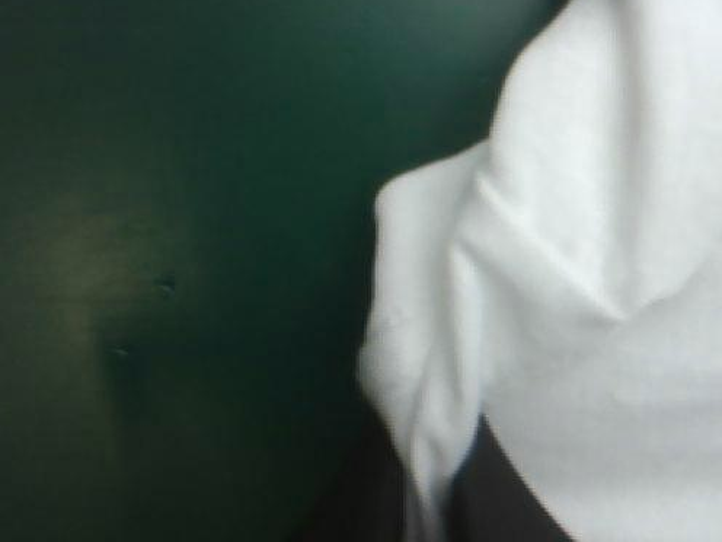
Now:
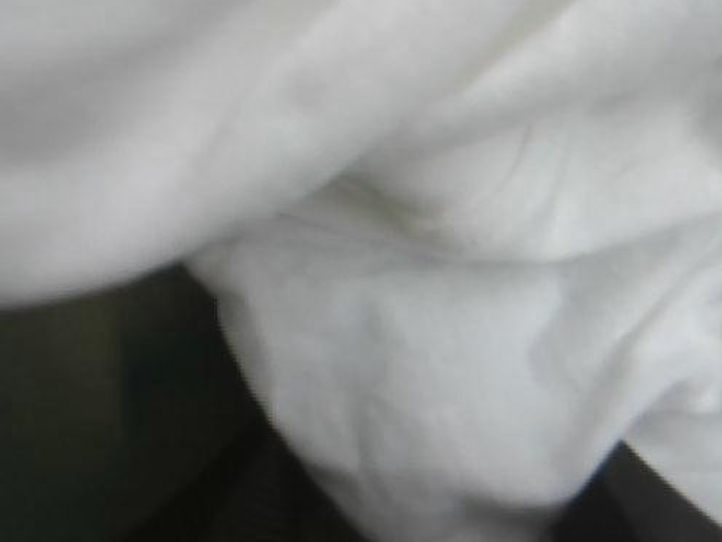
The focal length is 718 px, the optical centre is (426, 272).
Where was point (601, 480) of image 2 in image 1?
on the gripper
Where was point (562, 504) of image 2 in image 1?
on the gripper
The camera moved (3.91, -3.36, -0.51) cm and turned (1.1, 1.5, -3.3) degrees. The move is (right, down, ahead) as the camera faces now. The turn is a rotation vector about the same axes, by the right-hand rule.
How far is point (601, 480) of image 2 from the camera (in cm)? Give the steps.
In image 1: it moves with the camera, so can't triangulate
Depth by eye ≈ 9.4 cm
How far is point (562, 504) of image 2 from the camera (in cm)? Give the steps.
In image 1: it moves with the camera, so can't triangulate
Depth by eye ≈ 10.7 cm
